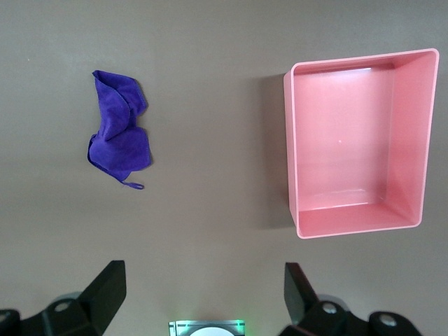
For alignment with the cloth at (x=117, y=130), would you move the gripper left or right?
left
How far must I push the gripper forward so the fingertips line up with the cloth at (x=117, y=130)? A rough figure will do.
35 cm
